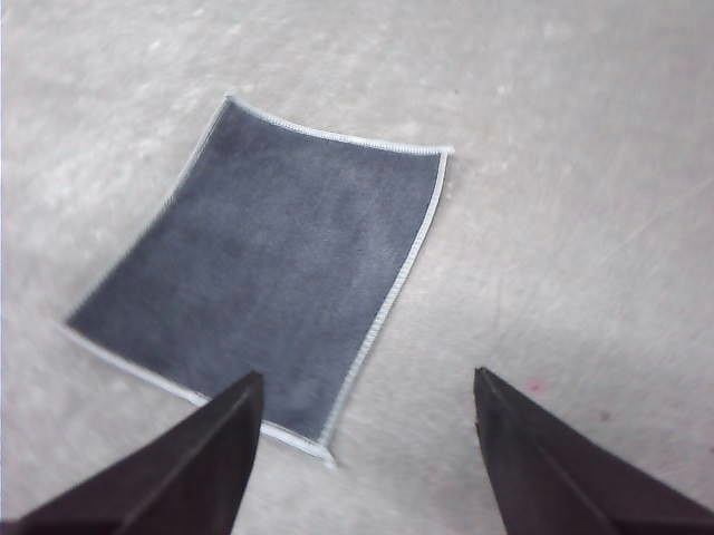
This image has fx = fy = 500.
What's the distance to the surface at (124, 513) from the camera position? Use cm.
6.8 cm.
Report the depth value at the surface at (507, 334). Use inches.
12.4 in.
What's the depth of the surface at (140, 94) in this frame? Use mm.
563 mm.
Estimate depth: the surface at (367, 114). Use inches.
18.2 in.
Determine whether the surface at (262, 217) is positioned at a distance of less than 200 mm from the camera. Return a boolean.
False
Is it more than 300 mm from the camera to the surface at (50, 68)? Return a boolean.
True
